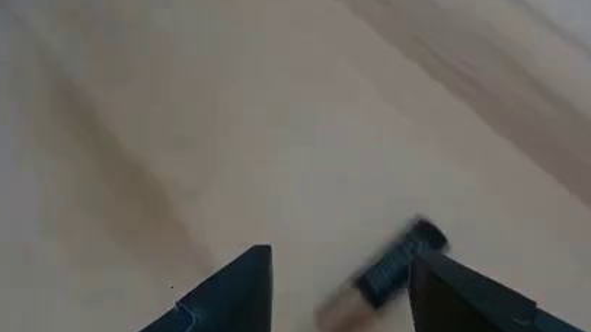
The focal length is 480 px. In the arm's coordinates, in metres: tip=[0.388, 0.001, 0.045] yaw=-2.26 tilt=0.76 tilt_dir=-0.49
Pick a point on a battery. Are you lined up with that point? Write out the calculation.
Battery: pixel (377, 286)
Going straight down, the gripper lands at: (355, 296)
Offset right in the image ≈ 0.008 m
Offset up in the image ≈ 0.003 m
Image right, in the arm's axes = (cos(yaw), sin(yaw)) = (cos(-2.26), sin(-2.26)) = (-0.636, -0.772)
Image up, in the arm's axes = (-sin(yaw), cos(yaw)) = (0.772, -0.636)
Move = offset right · image right + offset up · image up = 0.008 · (-0.636, -0.772) + 0.003 · (0.772, -0.636) = (-0.003, -0.008) m
Target = tip + move = (0.388, 0.001) + (-0.003, -0.008) = (0.385, -0.007) m
Length of the move = √((-0.003)² + (-0.008)²) = 0.009 m
Lined up (within 0.02 m)? 0.009 < 0.02, so yes
